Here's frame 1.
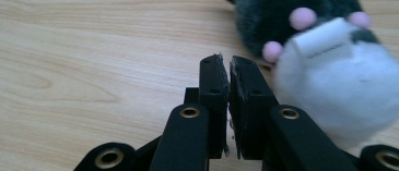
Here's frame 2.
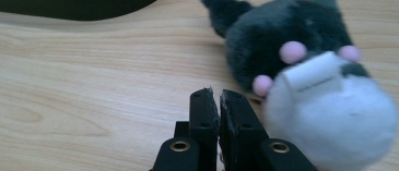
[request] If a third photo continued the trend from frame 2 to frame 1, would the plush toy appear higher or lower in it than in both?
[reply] Higher
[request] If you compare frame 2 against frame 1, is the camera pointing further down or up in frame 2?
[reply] Up
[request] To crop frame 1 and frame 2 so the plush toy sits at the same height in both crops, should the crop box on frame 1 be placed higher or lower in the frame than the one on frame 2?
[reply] Higher
